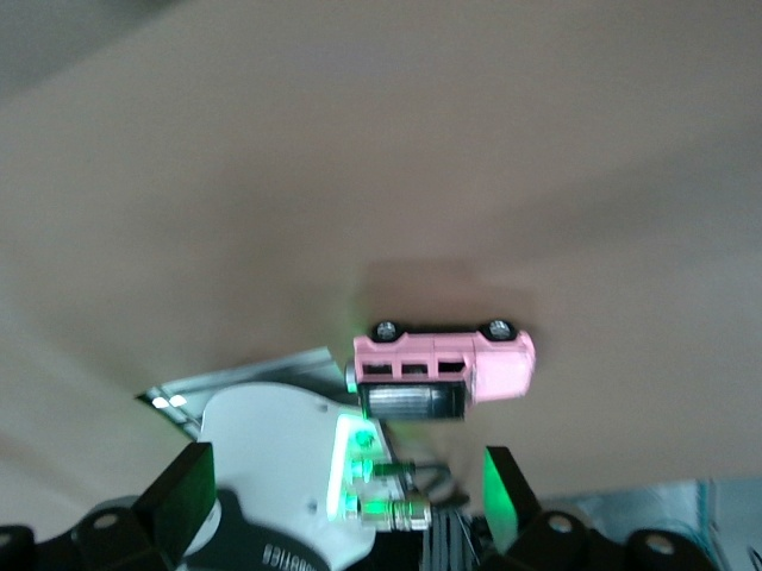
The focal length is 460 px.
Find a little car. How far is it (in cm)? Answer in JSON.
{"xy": [408, 371], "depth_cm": 31.4}
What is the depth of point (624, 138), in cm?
24.1
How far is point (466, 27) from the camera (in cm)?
21.5
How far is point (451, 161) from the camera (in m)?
0.26
